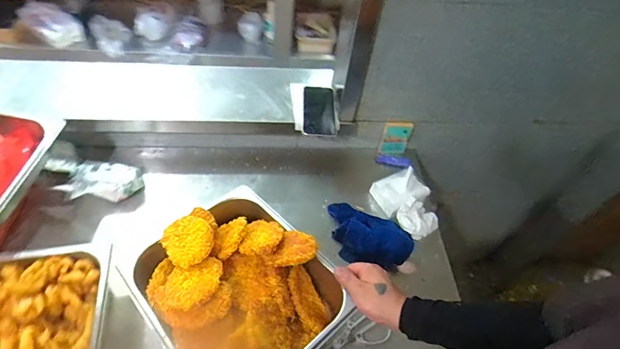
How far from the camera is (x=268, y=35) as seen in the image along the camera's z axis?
2473mm

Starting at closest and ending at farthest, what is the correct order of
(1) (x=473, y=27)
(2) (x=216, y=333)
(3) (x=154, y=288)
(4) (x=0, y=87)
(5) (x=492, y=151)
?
1. (2) (x=216, y=333)
2. (3) (x=154, y=288)
3. (1) (x=473, y=27)
4. (4) (x=0, y=87)
5. (5) (x=492, y=151)

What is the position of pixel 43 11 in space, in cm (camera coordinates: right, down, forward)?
(-155.2, -95.2, 220.5)

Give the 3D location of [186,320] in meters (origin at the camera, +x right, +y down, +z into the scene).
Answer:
(-0.170, 0.202, 0.522)

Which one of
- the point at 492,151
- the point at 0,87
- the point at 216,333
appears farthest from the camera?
the point at 492,151

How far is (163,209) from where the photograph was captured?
0.843 metres

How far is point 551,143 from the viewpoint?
42.63 inches

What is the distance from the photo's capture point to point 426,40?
2.473ft

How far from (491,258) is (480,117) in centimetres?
83.4

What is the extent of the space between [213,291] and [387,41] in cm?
56.8

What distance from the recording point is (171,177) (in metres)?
0.892

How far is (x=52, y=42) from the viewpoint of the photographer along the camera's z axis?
221.4cm

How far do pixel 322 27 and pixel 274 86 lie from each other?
5.792ft

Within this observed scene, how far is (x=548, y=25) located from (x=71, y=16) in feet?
8.386

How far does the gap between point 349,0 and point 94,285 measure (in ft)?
6.525

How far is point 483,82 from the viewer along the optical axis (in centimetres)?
88.5

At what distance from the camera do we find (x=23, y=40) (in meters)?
2.198

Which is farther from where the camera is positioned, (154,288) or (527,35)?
(527,35)

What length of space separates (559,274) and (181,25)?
2.330 metres

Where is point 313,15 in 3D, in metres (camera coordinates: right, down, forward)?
(0.026, -1.095, 2.611)

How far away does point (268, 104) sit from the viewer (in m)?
0.916

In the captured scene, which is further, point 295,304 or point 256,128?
point 256,128

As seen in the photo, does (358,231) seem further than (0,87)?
No
